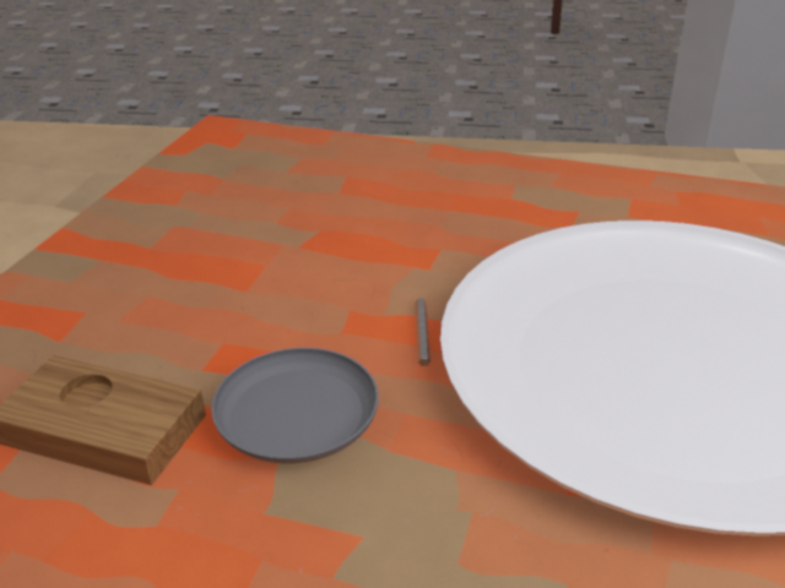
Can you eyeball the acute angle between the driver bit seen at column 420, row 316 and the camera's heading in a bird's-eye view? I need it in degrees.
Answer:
Approx. 0°
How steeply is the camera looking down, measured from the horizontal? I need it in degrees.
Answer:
Approx. 34°
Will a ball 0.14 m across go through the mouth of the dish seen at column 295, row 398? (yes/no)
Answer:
No
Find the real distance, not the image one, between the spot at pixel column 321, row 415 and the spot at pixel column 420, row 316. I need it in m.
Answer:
Approx. 0.08 m
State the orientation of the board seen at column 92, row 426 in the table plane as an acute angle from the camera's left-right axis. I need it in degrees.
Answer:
Approx. 19°
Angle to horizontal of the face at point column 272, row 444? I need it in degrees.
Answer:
Approx. 0°
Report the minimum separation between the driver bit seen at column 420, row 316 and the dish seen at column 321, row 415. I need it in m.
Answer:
Approx. 0.03 m
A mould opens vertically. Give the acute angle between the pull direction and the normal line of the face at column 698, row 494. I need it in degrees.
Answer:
Approx. 13°
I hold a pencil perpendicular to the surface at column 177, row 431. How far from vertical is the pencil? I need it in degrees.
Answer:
Approx. 89°
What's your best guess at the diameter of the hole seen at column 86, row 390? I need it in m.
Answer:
Approx. 0.02 m
